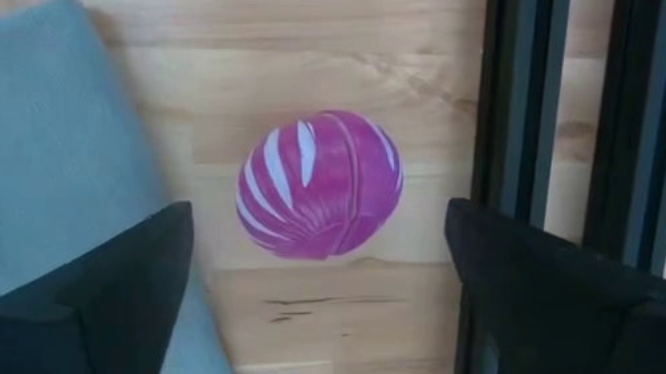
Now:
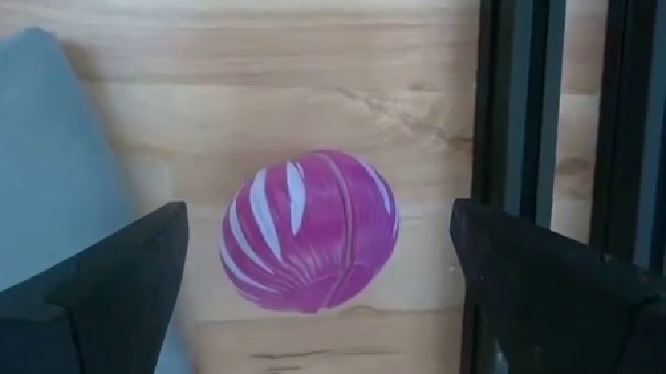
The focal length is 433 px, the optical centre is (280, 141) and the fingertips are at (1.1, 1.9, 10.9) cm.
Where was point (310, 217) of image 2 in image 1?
[320, 173]
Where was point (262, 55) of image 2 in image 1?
[275, 20]
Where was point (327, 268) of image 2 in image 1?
[334, 218]
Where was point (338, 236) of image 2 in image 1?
[346, 190]
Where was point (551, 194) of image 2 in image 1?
[550, 163]
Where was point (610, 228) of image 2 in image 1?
[609, 191]
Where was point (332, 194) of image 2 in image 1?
[340, 152]
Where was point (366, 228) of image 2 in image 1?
[372, 183]
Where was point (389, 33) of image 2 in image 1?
out of view
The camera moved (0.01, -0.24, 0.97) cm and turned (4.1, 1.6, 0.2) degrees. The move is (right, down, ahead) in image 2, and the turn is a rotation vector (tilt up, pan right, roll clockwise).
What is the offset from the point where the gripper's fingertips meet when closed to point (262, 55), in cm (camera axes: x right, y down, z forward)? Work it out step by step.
Same point in image 1: (275, 20)
Lens distortion: small
With the camera's turn undone = (275, 20) rotated by (-4.1, -1.6, -0.2) degrees = (263, 53)
Shift in y = 53 − 55 = -2 px, too small to triangulate
Depth ≈ 15.3 cm
Right of the camera = (x − centre x) × depth ÷ focal length = (262 − 280) × 15.3 ÷ 433 = -0.6 cm
Down from the camera = (y − centre y) × depth ÷ focal length = (55 − 141) × 15.3 ÷ 433 = -3.0 cm
From the fingertips = (right, down, depth) − fingertips = (-0.6, -3.0, 15.3) − (1.1, 1.9, 10.9) = (-1.7, -4.9, 4.4) cm
Between the fingers? no
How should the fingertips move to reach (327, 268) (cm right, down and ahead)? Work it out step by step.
Same point in image 1: (334, 218)
Lens distortion: small
With the camera's turn undone = (334, 218) rotated by (-4.1, -1.6, -0.2) degrees = (323, 250)
Shift in y = 250 − 268 = -18 px
Pixels from centre = 250 − 141 = 109 px
Depth = (focal length × move down − pixels from centre × move ahead) ÷ shift = (433 × (-0.24) − 109 × 0.97) ÷ (-18) = (-103.92 − 105.73) ÷ (-18) = -209.65 ÷ (-18) = 11.6 cm
Right of the camera = (x − centre x) × depth ÷ focal length = (327 − 280) × 11.6 ÷ 433 = 1.3 cm
Down from the camera = (y − centre y) × depth ÷ focal length = (268 − 141) × 11.6 ÷ 433 = 3.4 cm
From the fingertips = (right, down, depth) − fingertips = (1.3, 3.4, 11.6) − (1.1, 1.9, 10.9) = (0.2, 1.5, 0.7) cm
Between the fingers? maybe
